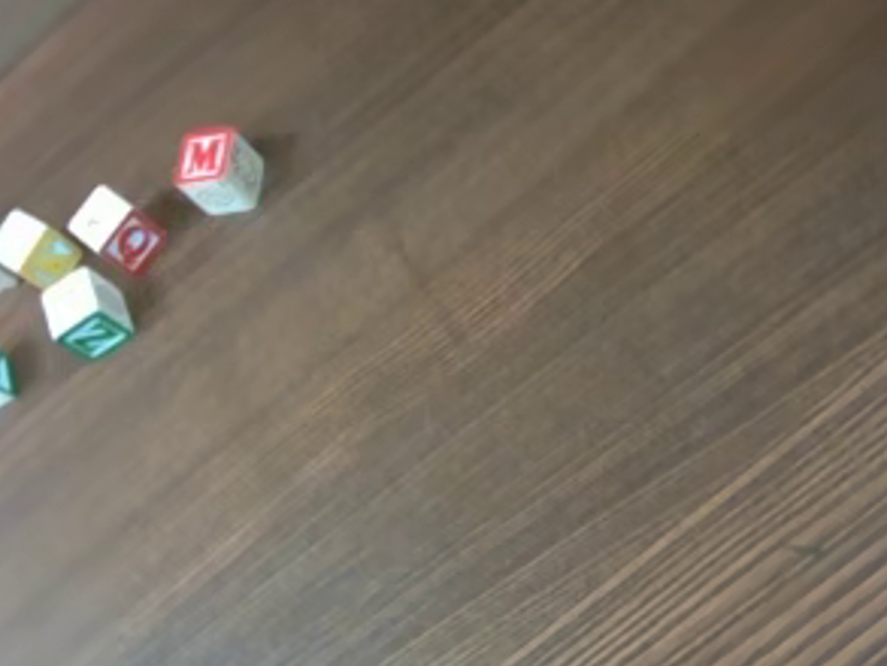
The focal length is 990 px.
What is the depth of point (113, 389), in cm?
50.3
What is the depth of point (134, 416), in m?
0.493
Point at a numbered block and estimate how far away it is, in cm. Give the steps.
Position in the image: (219, 164)
Edge pixels: (217, 128), (217, 213)
Size in pixels = 213 - 128 = 85 px
Real size ~ 4.1 cm
Distance = focal length * real size / size in pixels = 990 * 4.1 / 85 = 47.8 cm
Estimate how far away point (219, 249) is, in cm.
50.6
